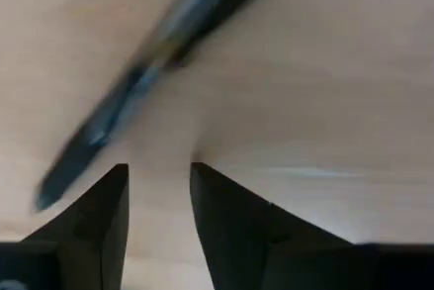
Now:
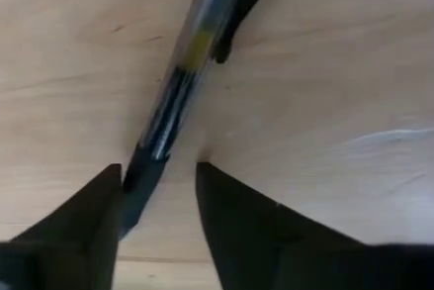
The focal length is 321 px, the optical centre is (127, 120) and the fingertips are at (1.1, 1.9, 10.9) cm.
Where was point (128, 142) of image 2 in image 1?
[77, 121]
